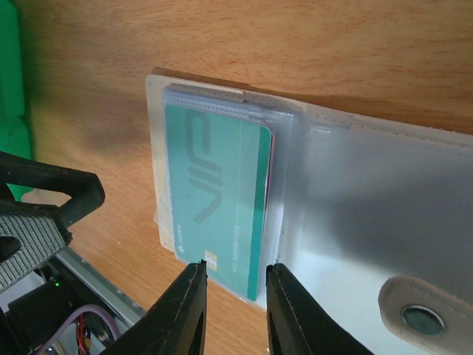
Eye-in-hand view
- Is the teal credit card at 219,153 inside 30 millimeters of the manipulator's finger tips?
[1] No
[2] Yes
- 1
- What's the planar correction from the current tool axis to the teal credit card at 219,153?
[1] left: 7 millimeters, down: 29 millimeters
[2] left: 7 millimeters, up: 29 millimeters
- 2
